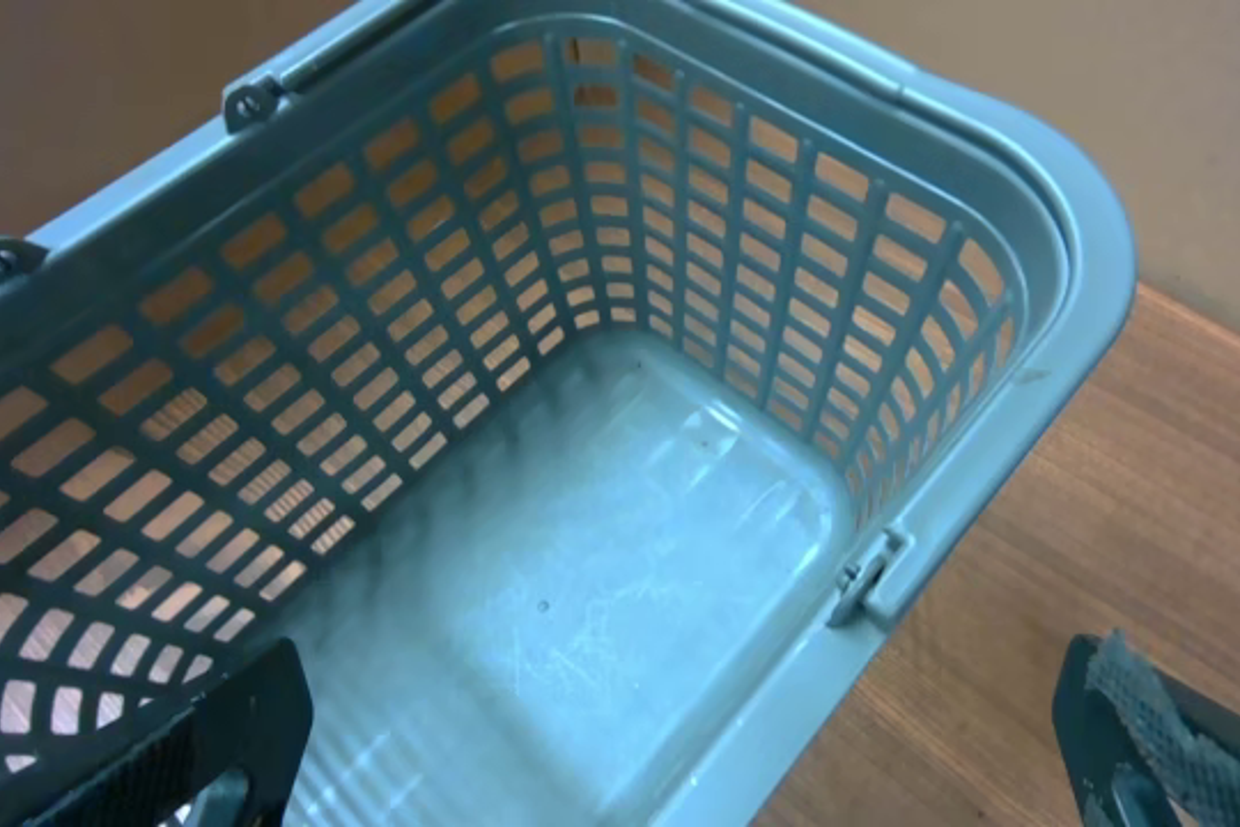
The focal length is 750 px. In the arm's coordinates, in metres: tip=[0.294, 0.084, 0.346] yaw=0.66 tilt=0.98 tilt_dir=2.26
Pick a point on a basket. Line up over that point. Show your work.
Basket: at (524, 382)
Where the gripper would land: (695, 749)
Gap right in the picture ~ -0.119 m
Gap up in the picture ~ 0.244 m
Picture right, in the arm's axes = (cos(yaw), sin(yaw)) = (cos(0.66), sin(0.66)) = (0.790, 0.613)
Picture up, in the arm's axes = (-sin(yaw), cos(yaw)) = (-0.613, 0.790)
Move = gap right * picture right + gap up * picture up = -0.119 * (0.790, 0.613) + 0.244 * (-0.613, 0.790) = (-0.244, 0.120) m
New position = tip + move = (0.294, 0.084) + (-0.244, 0.120) = (0.050, 0.204) m
Distance to move = sqrt((-0.244)**2 + 0.120**2) = 0.272 m
Lined up already (within 0.02 m)? 0.272 >= 0.02, so no
